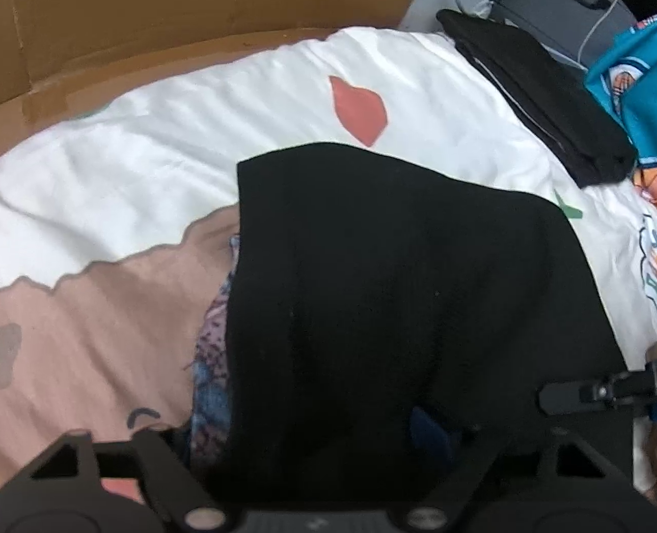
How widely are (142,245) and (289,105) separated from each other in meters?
0.156

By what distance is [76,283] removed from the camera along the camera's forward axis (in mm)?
152

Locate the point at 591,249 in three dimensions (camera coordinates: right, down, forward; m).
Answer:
(0.249, -0.025, 0.294)

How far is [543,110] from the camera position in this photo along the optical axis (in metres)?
0.360

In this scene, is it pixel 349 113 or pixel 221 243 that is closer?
pixel 221 243

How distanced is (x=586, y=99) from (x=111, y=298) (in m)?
0.611

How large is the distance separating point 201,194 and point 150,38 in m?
0.226

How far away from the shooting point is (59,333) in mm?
138

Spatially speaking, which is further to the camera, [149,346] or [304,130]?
[304,130]

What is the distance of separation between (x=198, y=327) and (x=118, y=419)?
55 mm

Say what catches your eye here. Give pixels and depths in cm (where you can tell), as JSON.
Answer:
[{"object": "black waffle-knit garment", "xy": [397, 291]}, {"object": "white bedsheet", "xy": [158, 164], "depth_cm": 19.8}, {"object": "folded black garment", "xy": [550, 108], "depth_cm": 35.9}]

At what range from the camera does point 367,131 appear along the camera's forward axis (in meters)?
0.271

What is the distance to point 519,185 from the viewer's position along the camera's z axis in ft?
0.963

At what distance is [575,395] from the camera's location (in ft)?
0.523

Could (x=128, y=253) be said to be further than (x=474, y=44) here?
No

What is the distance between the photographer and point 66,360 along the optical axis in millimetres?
134

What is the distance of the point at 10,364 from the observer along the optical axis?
124mm

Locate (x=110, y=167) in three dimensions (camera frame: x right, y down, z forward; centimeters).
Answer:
(-12.6, -6.3, 18.8)
